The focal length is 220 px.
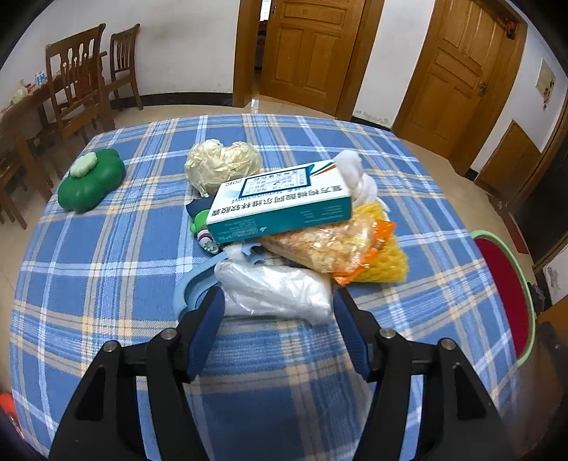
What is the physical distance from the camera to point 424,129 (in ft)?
5.229

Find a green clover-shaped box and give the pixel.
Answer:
[90, 183]

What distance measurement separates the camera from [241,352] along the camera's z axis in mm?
120

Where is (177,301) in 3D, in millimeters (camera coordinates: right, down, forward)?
(-64, 41, 119)

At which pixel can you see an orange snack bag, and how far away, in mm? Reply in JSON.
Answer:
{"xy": [330, 248], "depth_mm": 125}

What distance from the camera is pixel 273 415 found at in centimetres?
9.7

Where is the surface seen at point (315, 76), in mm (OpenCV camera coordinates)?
(292, -1365, 1503)

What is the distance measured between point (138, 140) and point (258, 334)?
0.301 m

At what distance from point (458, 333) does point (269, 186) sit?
206mm

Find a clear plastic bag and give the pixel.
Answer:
(280, 291)

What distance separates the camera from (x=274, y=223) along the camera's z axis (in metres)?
0.130

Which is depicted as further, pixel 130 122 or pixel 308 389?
pixel 130 122

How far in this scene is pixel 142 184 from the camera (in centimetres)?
19.3

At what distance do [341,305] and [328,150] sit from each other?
0.222m

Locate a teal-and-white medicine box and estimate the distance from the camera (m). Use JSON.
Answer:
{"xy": [280, 206], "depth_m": 0.123}

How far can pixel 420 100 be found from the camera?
4.519 feet

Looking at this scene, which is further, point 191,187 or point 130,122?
point 130,122

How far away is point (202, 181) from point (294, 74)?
1.974m

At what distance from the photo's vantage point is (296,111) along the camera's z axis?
166.4 cm

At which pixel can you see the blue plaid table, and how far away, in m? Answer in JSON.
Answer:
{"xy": [106, 248], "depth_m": 0.145}

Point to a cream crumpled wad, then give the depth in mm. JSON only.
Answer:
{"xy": [222, 165], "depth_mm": 160}

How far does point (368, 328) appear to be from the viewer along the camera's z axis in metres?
0.079

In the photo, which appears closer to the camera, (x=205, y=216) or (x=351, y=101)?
(x=205, y=216)
